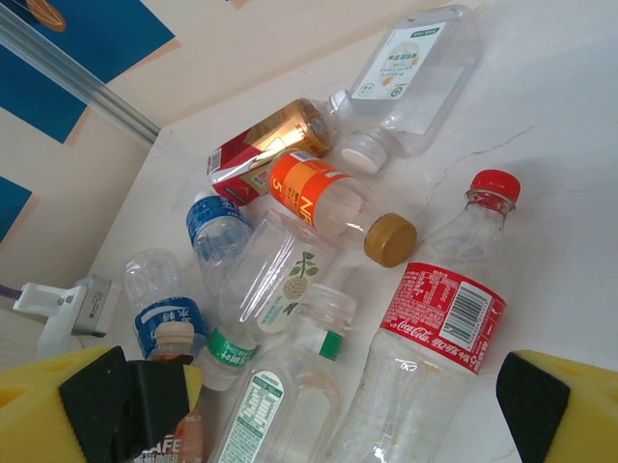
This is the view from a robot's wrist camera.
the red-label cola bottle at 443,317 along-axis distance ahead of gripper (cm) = 9.6
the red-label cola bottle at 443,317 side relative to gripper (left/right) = right
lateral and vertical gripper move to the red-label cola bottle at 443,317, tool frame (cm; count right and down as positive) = (7.3, 6.3)
